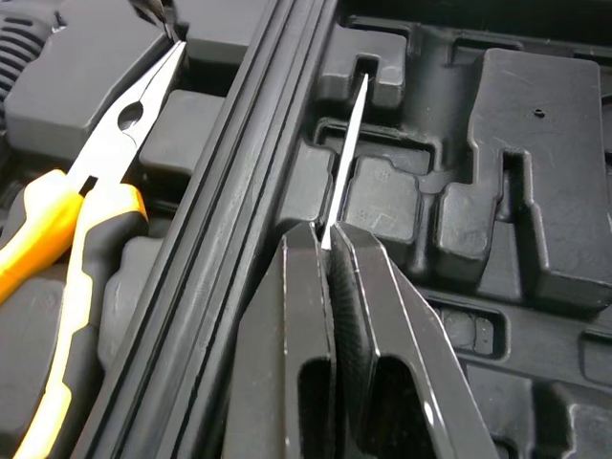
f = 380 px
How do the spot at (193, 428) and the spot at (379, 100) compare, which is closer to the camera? The spot at (193, 428)
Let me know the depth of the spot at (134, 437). About 78mm
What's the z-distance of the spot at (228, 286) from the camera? About 90mm
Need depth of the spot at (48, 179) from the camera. About 108mm
